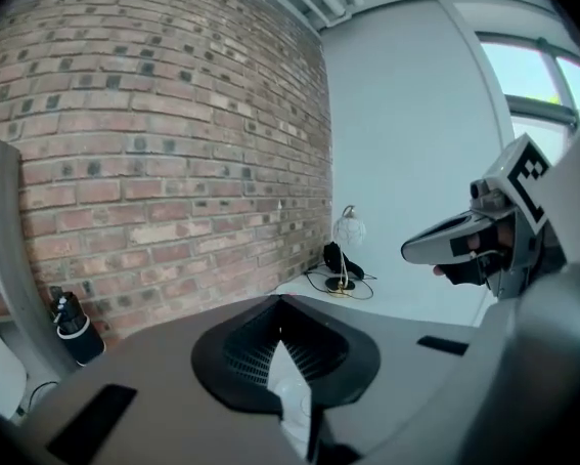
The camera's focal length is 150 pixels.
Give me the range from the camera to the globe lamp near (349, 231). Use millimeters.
I'd say 557 mm.
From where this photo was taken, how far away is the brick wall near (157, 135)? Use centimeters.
The depth is 26.8 cm.
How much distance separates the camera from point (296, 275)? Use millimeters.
Close to 830 mm.
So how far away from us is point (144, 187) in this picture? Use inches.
Its depth is about 10.9 in.
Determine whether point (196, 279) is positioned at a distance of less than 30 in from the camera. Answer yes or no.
yes
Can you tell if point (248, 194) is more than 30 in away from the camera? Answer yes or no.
no
